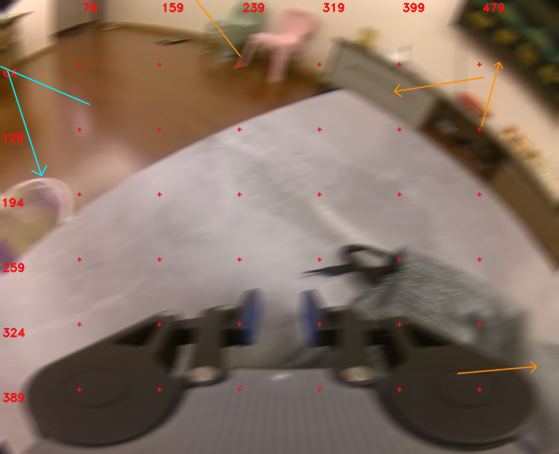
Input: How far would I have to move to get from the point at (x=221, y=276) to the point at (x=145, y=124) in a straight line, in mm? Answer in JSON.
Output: {"estimate_mm": 1114}
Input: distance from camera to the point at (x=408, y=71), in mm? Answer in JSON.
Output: {"estimate_mm": 1191}
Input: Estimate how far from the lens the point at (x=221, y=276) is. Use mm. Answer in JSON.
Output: {"estimate_mm": 188}
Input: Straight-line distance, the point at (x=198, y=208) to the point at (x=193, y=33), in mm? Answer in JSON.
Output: {"estimate_mm": 2844}
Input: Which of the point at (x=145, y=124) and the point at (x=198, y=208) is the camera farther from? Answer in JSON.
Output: {"estimate": "point at (x=145, y=124)"}
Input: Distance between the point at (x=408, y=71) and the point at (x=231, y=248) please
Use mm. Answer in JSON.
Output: {"estimate_mm": 1621}
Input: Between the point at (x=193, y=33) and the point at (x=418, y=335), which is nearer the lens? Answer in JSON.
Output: {"estimate": "point at (x=418, y=335)"}
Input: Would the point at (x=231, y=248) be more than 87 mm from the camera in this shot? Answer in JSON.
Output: {"estimate": true}
